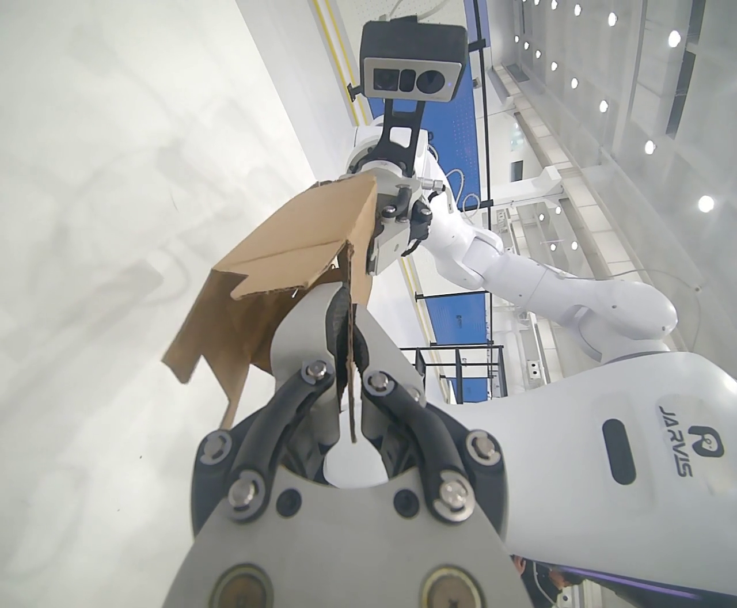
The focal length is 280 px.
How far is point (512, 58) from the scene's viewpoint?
510.2 cm

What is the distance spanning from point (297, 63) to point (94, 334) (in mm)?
2212

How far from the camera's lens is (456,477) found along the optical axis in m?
0.060

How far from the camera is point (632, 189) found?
12.560 feet

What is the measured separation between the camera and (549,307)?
0.472 metres

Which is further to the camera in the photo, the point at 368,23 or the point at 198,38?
the point at 198,38

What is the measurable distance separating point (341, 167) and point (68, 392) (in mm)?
2380

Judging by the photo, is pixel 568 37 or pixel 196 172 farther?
pixel 568 37

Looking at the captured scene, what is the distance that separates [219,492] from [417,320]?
4.331 metres

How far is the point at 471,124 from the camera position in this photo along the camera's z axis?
241.9 cm

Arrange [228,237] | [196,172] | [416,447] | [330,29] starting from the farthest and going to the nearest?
[330,29] > [228,237] > [196,172] > [416,447]

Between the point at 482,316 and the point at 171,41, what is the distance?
4.482 m

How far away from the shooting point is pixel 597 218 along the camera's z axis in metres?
4.326

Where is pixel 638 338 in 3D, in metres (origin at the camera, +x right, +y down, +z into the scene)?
(0.434, 0.044, 0.391)

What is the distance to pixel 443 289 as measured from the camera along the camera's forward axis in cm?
417.9

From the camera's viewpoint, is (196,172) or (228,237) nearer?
(196,172)

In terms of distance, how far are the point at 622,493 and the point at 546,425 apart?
0.103m

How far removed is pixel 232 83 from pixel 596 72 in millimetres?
6287

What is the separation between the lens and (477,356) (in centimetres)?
347.4

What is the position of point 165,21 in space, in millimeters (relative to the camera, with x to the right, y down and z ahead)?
(-218, -337, 287)

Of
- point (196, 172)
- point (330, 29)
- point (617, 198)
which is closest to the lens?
point (196, 172)

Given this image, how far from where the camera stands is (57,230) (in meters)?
0.201

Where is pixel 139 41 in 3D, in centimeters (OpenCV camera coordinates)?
(-22.5, -28.4, 26.0)
